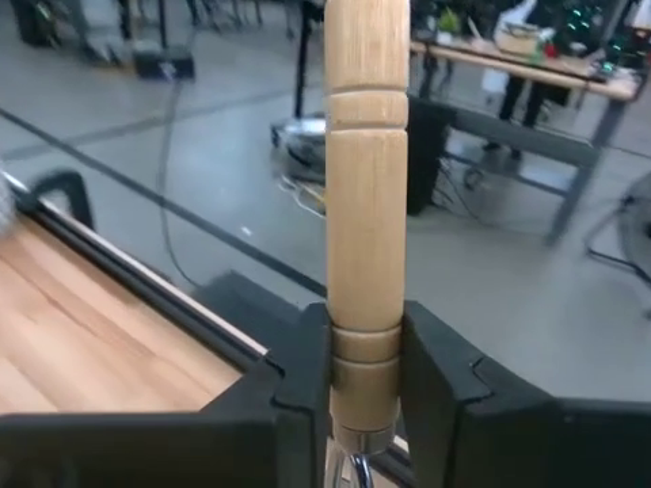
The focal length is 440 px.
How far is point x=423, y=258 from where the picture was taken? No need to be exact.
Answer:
Its depth is about 217 centimeters.
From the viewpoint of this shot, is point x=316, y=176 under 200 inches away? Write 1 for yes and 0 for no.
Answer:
1
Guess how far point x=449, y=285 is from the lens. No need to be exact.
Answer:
It's about 202 centimeters away.
